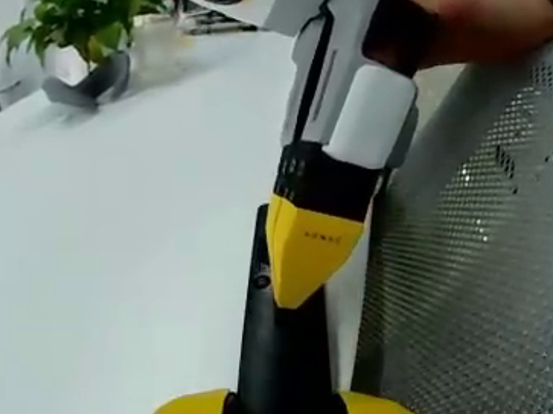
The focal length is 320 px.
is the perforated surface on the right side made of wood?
No, looks like grey mesh
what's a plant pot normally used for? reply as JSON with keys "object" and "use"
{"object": "plant pot", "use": "holding soil and a growing plant"}
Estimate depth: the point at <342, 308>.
15.6 cm
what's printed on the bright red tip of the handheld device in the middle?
The tip is yellow rather than red, and it has small dark lettering that's too blurry to read.
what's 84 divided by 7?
12
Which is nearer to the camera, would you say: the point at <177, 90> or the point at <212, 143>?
The point at <212, 143>
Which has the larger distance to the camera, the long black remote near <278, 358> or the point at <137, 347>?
The point at <137, 347>
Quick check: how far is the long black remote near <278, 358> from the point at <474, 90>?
18.0 cm
